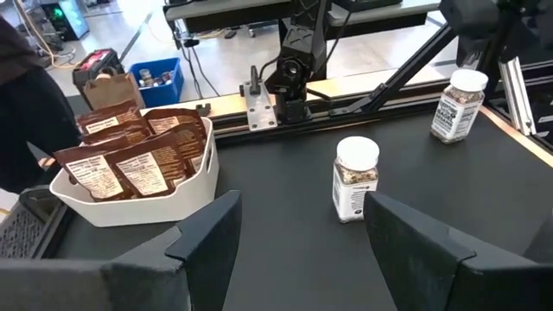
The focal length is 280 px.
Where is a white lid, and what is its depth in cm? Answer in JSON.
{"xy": [358, 150], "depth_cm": 30.6}
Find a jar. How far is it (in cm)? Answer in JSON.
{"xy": [461, 99], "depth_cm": 40.0}
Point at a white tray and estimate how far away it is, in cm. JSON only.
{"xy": [171, 207], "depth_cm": 36.1}
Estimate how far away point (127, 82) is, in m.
1.950
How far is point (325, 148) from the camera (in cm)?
47.0
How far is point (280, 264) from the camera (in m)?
0.327
